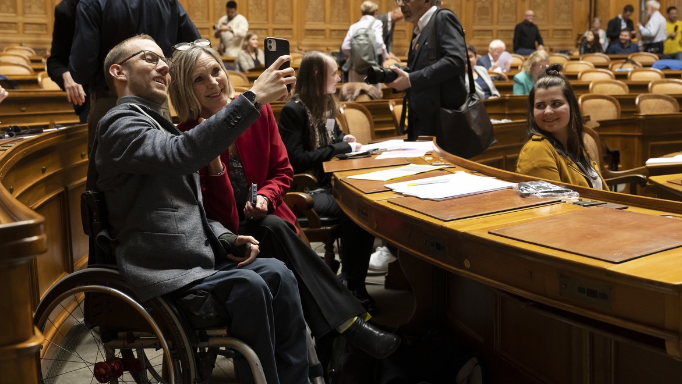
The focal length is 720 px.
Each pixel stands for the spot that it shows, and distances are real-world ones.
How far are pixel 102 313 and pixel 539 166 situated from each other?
1615 millimetres

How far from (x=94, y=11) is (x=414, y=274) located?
1561 mm

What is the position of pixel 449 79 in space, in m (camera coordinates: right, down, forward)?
(0.54, -0.57, 3.68)

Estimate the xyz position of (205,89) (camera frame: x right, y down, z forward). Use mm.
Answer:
(-424, -320, 2250)

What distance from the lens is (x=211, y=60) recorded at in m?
2.24

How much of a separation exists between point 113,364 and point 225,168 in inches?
28.8

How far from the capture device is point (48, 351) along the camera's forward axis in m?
2.43

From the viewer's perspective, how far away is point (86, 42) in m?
2.69

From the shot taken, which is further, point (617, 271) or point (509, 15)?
point (509, 15)

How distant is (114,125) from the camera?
1820 millimetres

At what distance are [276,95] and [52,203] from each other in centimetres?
146

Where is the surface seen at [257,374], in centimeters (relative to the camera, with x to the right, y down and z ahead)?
(-20, 44, 172)

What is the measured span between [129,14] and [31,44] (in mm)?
8776

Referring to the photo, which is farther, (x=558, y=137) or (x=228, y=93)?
(x=558, y=137)

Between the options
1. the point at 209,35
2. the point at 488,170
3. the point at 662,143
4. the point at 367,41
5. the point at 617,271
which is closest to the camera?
the point at 617,271

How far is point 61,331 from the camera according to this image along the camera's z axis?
2.70 m

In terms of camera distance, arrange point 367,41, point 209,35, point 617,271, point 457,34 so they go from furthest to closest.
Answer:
point 209,35, point 367,41, point 457,34, point 617,271

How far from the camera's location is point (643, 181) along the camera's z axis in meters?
3.38

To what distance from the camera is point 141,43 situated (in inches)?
79.3

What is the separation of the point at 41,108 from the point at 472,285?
3.96 meters

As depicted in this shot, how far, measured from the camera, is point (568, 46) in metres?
14.2

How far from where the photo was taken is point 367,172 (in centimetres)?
295

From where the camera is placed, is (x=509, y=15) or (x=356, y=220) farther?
(x=509, y=15)
